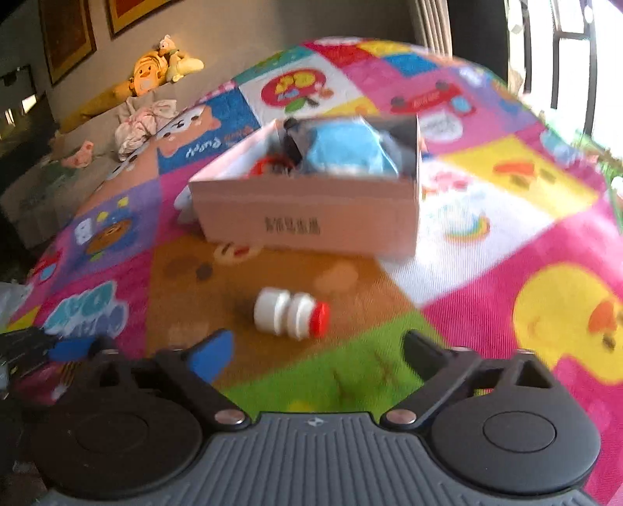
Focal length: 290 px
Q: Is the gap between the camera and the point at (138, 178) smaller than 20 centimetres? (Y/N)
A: N
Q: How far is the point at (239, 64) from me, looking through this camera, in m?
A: Somewhere near 1.038 metres.
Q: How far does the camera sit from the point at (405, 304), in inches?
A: Close to 7.4 inches.
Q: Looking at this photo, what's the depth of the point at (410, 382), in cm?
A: It's roughly 14.5 centimetres from the lens.
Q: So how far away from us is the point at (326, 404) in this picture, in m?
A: I'd say 0.143 metres.
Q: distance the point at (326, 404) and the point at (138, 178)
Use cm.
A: Approximately 46.3 centimetres.
